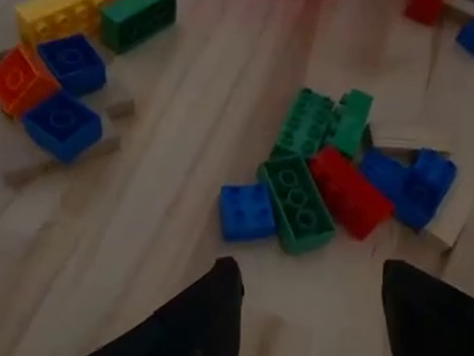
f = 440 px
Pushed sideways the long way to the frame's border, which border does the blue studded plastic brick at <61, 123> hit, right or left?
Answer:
Right
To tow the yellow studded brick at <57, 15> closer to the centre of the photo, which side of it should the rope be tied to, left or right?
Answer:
Right
